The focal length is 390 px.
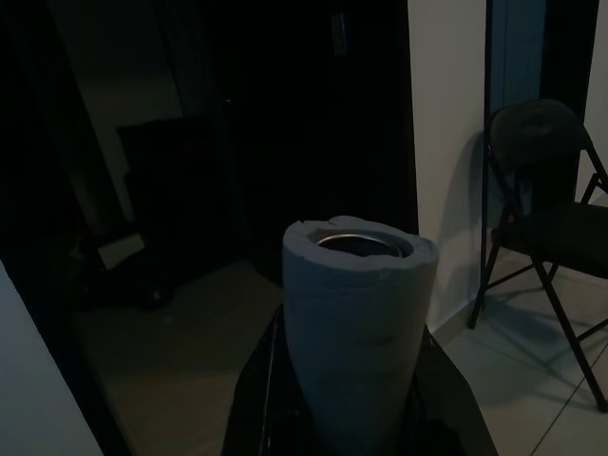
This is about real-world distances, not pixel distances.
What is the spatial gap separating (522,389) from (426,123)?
2.314ft

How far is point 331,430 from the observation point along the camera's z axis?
6.4cm

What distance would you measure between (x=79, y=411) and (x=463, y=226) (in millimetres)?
983

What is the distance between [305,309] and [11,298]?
0.554 meters

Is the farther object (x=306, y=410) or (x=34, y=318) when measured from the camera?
(x=34, y=318)

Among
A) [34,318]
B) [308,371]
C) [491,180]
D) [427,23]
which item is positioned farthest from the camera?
[491,180]

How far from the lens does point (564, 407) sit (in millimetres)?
893

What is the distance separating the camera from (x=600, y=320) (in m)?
1.117

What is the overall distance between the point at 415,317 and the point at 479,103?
1.090m

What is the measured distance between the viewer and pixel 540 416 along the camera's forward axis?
882mm

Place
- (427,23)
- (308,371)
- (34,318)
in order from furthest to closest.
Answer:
(427,23) → (34,318) → (308,371)

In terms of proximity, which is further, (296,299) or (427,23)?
(427,23)

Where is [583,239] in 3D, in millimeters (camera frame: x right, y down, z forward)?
(672, 39, 906)

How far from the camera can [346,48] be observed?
0.886 m

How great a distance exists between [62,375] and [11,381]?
5.5cm

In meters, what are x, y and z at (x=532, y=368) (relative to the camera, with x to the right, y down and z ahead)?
(0.608, 0.384, 1.004)

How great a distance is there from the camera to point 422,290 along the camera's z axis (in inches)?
2.38

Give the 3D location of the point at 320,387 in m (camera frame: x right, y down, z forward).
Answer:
(0.003, 0.026, 0.061)

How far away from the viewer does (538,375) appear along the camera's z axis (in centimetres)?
98.0

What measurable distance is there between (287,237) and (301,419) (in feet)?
0.102

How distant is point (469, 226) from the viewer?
110.7 centimetres

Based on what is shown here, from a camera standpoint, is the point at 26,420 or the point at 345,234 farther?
the point at 26,420

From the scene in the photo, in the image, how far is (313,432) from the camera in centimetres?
6.5
